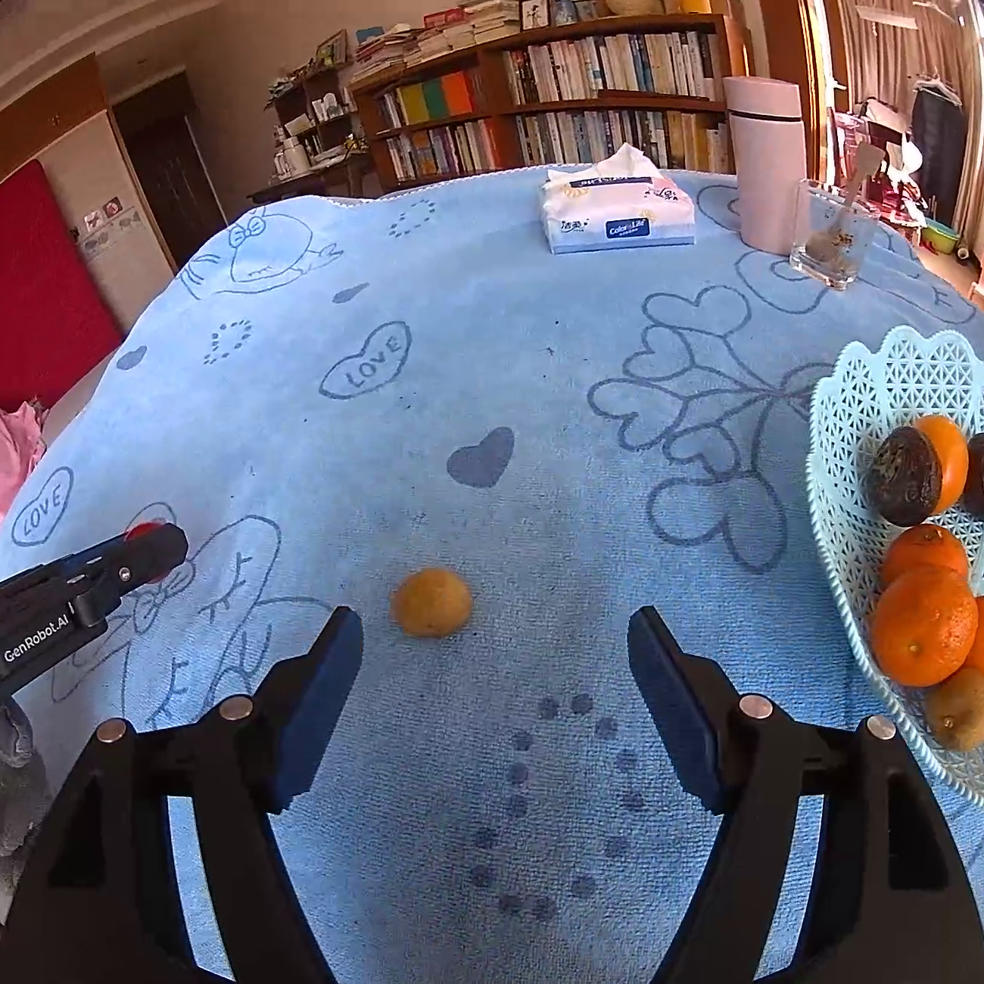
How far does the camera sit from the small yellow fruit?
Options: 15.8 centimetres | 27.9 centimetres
15.8 centimetres
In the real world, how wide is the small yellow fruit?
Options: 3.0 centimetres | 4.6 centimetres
3.0 centimetres
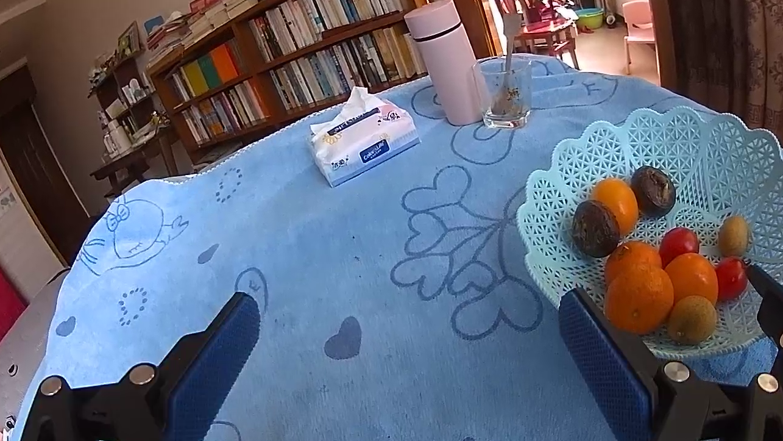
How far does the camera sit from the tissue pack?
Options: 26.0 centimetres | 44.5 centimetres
44.5 centimetres
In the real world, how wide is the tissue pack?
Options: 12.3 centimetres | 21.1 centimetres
12.3 centimetres
